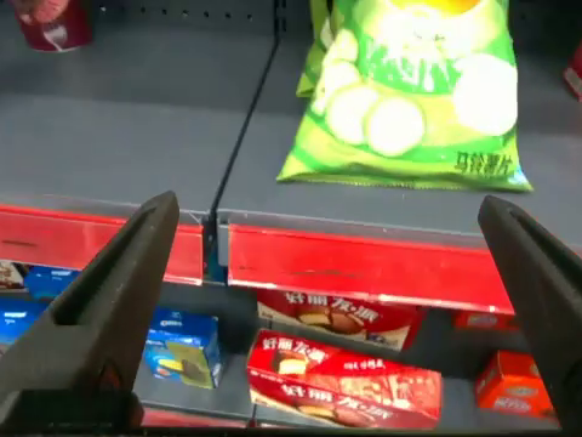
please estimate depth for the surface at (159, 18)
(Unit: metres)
around 0.479 metres

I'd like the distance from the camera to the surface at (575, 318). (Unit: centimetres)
around 7.7 centimetres

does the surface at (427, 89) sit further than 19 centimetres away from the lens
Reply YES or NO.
YES

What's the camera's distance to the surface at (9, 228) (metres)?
around 0.277 metres

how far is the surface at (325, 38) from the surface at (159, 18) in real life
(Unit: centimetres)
around 24.5 centimetres

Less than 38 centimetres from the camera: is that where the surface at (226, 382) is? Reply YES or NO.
NO

